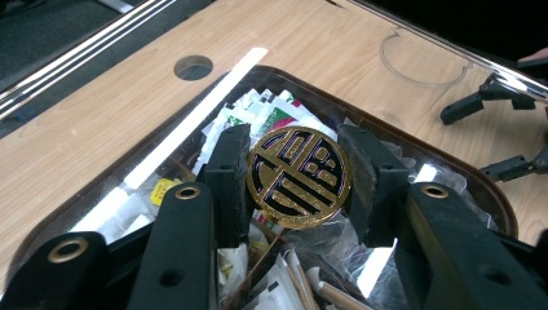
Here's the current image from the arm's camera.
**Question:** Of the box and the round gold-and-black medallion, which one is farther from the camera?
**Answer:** The more distant is the box.

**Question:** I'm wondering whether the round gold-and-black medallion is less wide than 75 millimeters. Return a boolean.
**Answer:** true

